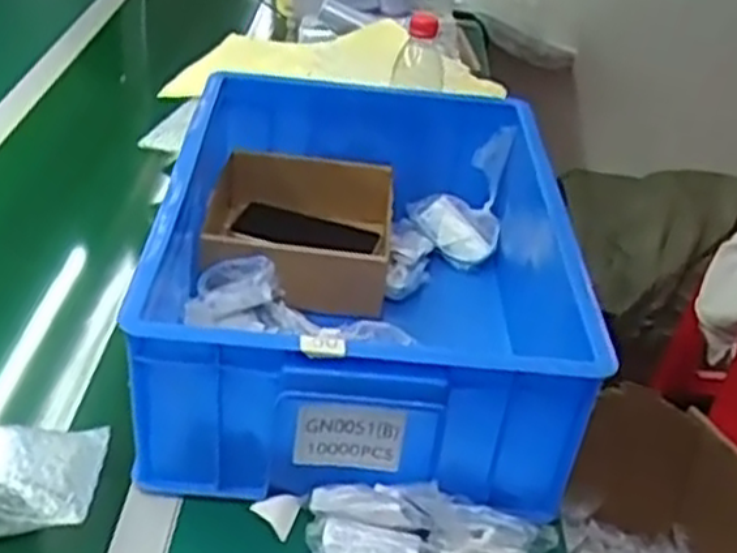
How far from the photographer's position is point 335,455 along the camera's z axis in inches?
27.98

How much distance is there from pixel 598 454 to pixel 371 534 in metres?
0.840

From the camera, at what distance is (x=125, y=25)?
178.0cm

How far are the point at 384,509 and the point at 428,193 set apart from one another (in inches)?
16.89

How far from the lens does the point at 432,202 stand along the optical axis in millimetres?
1025

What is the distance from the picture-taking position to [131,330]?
25.00 inches

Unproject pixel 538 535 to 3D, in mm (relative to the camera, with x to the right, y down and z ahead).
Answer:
(125, 191, 694)

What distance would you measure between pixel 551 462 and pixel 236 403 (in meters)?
0.242

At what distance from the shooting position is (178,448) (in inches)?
27.63

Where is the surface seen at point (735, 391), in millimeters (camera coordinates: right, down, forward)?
(566, 178, 1466)

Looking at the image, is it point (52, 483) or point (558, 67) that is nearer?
point (52, 483)

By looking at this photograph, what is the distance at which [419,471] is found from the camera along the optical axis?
696 mm

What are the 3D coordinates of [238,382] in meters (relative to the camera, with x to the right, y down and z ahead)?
(-0.092, 0.075, 0.657)

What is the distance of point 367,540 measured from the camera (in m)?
0.665

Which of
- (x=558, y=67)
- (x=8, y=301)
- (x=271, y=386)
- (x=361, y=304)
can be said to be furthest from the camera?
(x=558, y=67)

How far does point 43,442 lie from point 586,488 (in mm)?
1032

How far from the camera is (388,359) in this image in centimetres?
63.3

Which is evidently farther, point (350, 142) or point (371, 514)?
point (350, 142)

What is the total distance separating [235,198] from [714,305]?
0.769 metres

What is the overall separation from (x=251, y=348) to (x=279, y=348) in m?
0.019

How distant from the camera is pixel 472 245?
101.7 cm

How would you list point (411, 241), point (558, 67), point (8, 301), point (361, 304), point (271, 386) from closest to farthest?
point (271, 386)
point (361, 304)
point (411, 241)
point (8, 301)
point (558, 67)

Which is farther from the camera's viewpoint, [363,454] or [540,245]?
[540,245]
